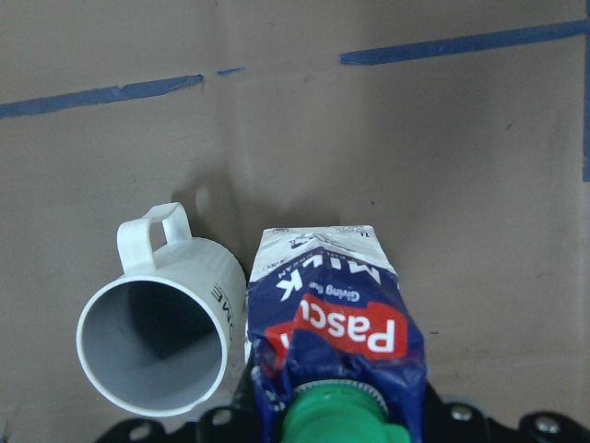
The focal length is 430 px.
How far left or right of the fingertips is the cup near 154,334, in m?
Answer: left 0.113
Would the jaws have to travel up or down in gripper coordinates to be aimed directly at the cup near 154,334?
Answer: down
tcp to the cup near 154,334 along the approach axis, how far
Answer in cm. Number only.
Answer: 13.8
